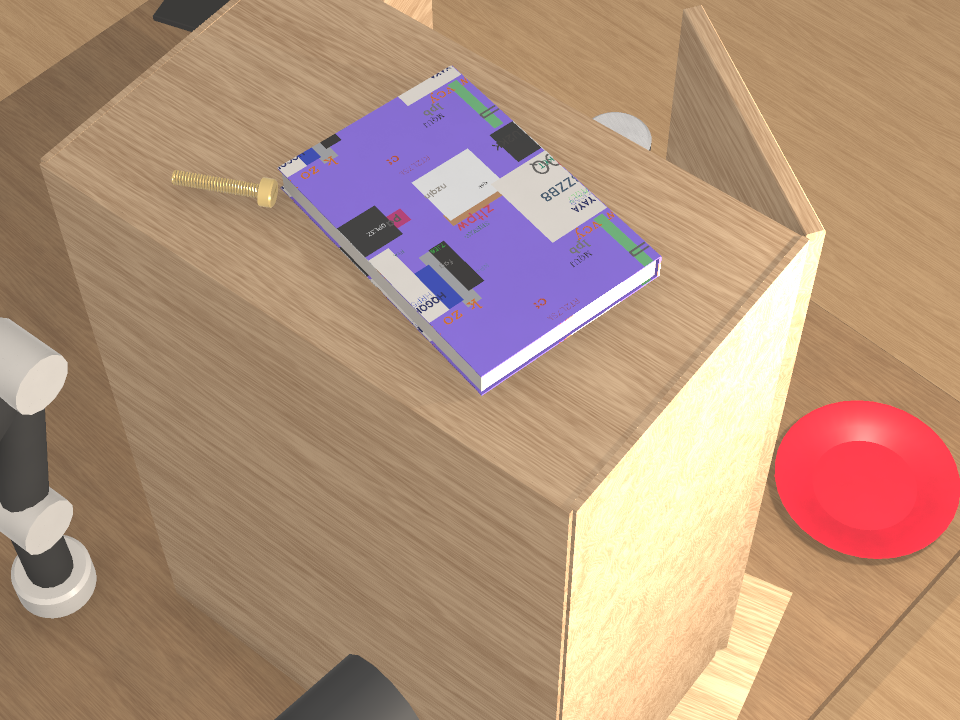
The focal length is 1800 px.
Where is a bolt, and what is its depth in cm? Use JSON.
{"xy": [230, 186], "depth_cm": 116.5}
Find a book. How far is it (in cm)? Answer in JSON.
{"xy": [469, 227], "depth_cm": 113.3}
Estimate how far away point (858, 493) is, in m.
1.752
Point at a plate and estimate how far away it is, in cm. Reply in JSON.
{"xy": [867, 479], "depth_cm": 176.1}
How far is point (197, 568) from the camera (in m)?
1.602
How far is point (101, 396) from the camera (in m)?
1.830
